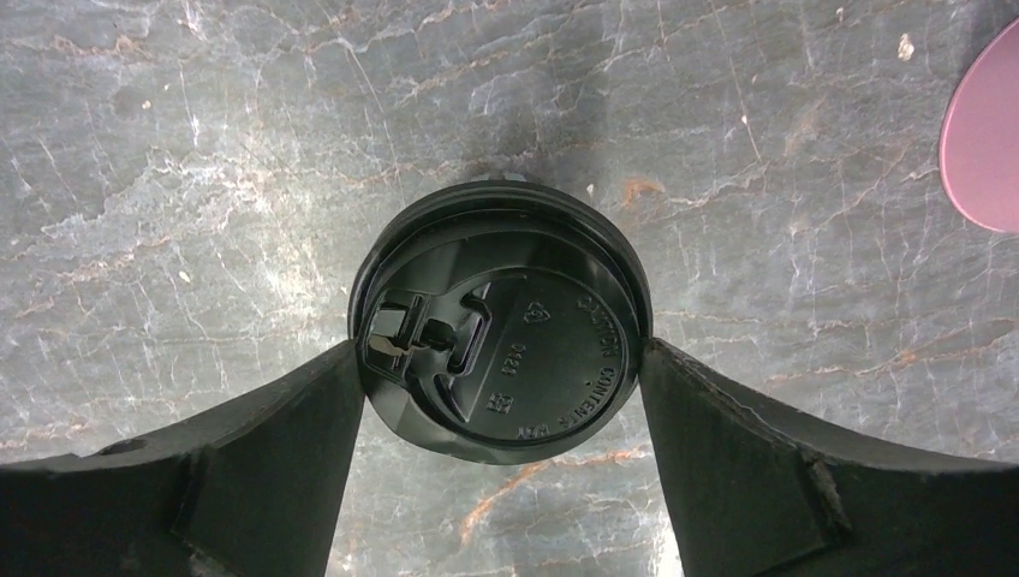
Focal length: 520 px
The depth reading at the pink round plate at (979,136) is 8.7 inches.
